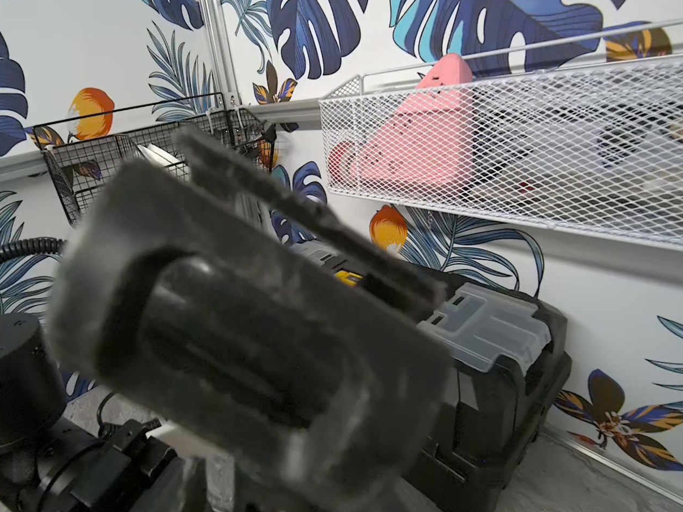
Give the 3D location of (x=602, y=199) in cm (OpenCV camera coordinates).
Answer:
(18.0, -3.6, 29.4)

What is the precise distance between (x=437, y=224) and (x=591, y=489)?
0.336 meters

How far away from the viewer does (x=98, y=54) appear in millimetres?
574

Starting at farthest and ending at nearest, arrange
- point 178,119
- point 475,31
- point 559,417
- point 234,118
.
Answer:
1. point 234,118
2. point 178,119
3. point 559,417
4. point 475,31

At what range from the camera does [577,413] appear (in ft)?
1.702

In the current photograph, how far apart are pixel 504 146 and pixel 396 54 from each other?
0.217m

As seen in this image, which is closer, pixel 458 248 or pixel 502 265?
pixel 502 265

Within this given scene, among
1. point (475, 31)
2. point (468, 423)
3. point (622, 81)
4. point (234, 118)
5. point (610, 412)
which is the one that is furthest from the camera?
point (234, 118)

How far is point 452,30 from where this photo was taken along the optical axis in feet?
1.436

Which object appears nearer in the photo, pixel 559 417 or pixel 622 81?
pixel 622 81

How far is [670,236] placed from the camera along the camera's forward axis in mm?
279

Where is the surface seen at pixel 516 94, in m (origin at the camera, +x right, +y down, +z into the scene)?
(0.145, -0.129, 0.348)

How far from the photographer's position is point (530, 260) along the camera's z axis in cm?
48.7

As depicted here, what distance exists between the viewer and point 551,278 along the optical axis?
47.8 centimetres

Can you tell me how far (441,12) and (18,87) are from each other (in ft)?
2.014

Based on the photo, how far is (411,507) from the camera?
432mm

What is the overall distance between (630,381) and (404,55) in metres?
0.439

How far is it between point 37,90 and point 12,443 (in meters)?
0.580

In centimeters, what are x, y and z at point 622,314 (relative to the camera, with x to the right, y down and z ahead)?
(29.1, 5.9, 44.2)

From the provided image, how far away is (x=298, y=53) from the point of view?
0.606 meters

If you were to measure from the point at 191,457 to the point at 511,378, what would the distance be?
1.093ft

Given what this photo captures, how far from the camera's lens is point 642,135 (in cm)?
30.6

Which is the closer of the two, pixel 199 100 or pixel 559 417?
pixel 559 417
